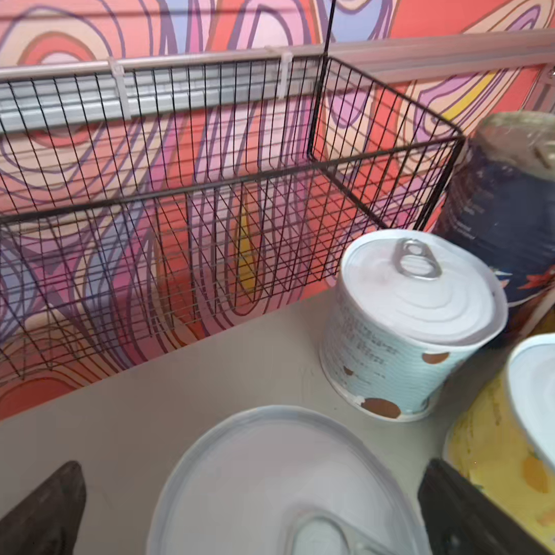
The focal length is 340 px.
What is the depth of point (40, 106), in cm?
22.8
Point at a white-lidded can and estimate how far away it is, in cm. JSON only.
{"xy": [420, 307], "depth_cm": 15.5}
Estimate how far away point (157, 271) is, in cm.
41.1
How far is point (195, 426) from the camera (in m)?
0.18
